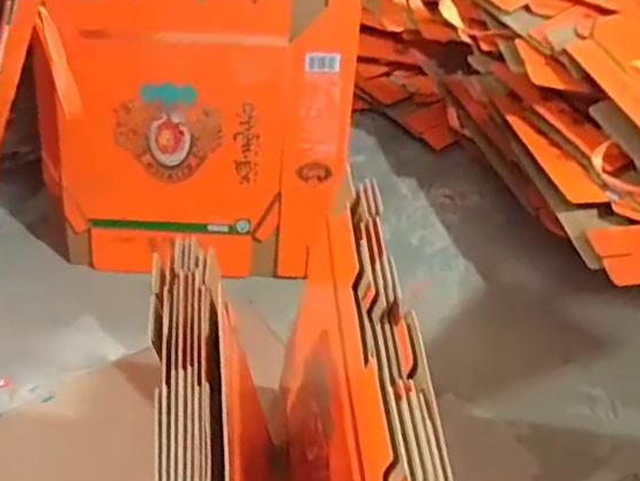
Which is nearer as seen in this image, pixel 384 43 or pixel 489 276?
pixel 489 276

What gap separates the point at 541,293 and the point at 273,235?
0.474m

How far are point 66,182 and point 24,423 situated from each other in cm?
38.5

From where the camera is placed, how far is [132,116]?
3.339 ft

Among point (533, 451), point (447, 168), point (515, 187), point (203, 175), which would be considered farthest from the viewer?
point (447, 168)

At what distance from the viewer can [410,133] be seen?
143.3 cm

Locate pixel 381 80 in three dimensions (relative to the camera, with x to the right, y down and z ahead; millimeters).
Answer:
(126, -338, 1498)

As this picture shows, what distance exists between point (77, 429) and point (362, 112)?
34.95 inches

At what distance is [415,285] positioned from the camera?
1.174 m

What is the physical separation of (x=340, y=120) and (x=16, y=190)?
0.595m

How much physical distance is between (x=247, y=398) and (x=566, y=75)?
71.9cm

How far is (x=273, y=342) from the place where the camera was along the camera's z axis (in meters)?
1.071

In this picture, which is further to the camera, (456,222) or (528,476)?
(456,222)

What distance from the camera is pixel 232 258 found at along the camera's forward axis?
1.109 m

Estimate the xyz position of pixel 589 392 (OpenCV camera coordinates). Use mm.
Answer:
(399, 229, 1037)

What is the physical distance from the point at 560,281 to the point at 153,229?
709 millimetres

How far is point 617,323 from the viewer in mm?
1160

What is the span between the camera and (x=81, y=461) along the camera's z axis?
0.908 meters

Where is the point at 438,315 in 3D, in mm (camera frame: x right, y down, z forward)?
(197, 128, 1153)

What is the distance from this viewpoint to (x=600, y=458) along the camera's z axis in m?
0.950

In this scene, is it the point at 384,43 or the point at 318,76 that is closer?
the point at 318,76

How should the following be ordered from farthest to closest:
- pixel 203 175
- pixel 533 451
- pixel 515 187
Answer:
pixel 515 187
pixel 203 175
pixel 533 451

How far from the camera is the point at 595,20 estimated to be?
1.204 m
